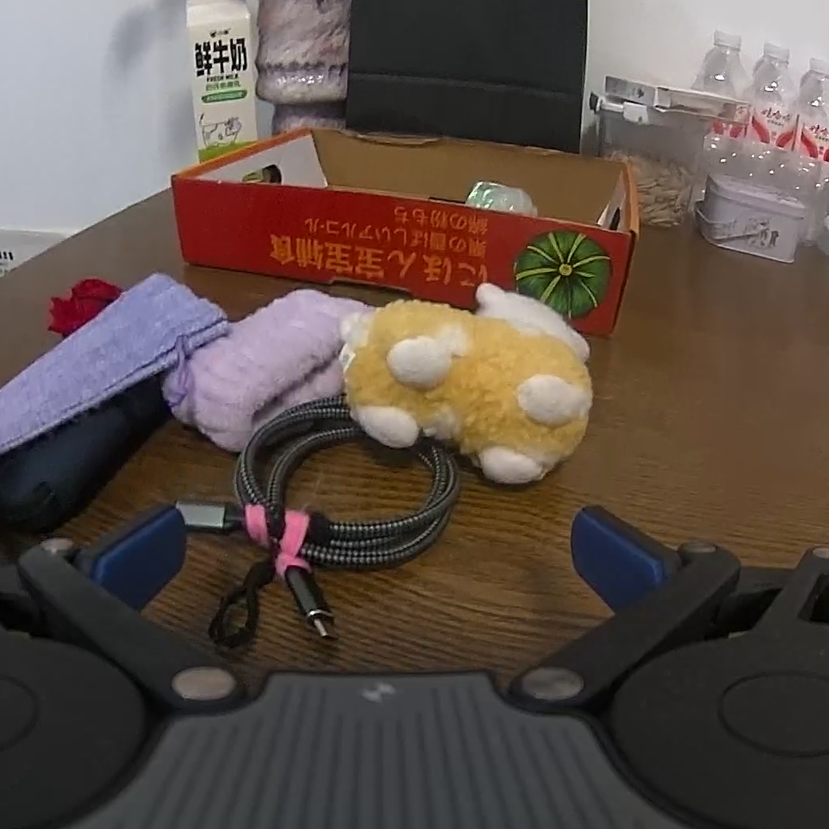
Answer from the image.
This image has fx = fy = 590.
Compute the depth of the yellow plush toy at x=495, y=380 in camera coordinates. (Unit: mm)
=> Approx. 217 mm
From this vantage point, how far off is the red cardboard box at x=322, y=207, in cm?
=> Approx. 37.3 cm
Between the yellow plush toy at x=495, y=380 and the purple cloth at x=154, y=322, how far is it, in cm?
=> Approx. 15.9 cm
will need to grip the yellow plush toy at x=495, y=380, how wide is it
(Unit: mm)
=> Approx. 102 mm
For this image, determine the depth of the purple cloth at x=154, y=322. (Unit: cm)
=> Approx. 26.5 cm
